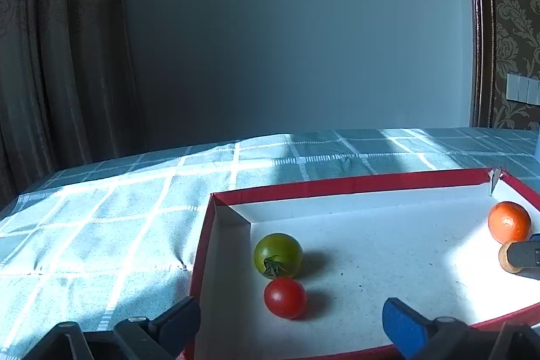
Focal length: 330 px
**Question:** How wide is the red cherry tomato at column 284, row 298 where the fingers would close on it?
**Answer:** 2.7 centimeters

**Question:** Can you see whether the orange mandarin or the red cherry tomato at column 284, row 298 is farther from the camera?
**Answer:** The orange mandarin

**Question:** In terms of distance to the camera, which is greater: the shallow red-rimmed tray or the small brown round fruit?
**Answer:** The shallow red-rimmed tray

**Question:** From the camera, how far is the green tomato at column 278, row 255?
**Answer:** 21.5 centimeters

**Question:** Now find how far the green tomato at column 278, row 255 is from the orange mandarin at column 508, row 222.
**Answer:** 19.9 centimeters

